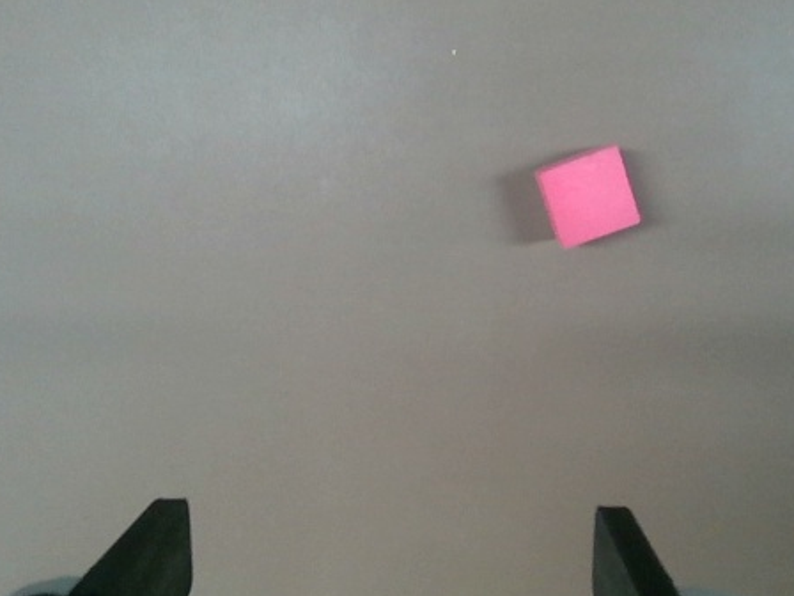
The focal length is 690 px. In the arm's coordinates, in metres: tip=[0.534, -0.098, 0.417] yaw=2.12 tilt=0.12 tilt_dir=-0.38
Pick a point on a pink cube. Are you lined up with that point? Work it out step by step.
Pink cube: pixel (589, 197)
Spot straight below the gripper: (471, 278)
Offset right in the picture ≈ 0.090 m
Offset up in the picture ≈ 0.068 m
Picture right, in the arm's axes = (cos(yaw), sin(yaw)) = (cos(2.12), sin(2.12)) = (-0.522, 0.853)
Picture up, in the arm's axes = (-sin(yaw), cos(yaw)) = (-0.853, -0.522)
Move = offset right · picture right + offset up · picture up = 0.090 · (-0.522, 0.853) + 0.068 · (-0.853, -0.522) = (-0.105, 0.041) m
New position = tip + move = (0.534, -0.098) + (-0.105, 0.041) = (0.429, -0.057) m
Length of the move = √((-0.105)² + 0.041²) = 0.113 m
Lined up (within 0.02 m)? 0.113 ≥ 0.02, so no
